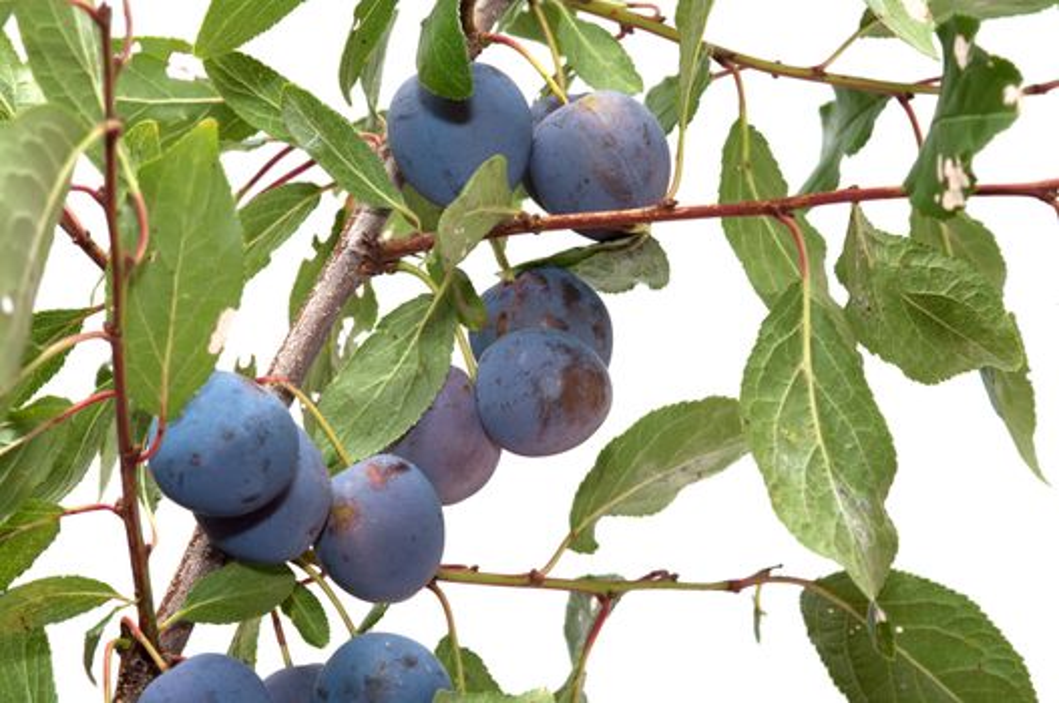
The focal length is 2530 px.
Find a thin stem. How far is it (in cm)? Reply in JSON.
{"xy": [451, 635], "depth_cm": 58.4}
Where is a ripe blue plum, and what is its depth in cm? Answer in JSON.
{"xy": [228, 448], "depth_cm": 49.4}
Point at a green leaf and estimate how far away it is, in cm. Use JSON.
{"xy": [822, 438], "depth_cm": 52.6}
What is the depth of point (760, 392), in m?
0.531
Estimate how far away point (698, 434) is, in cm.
59.7
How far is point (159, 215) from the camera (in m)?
0.463
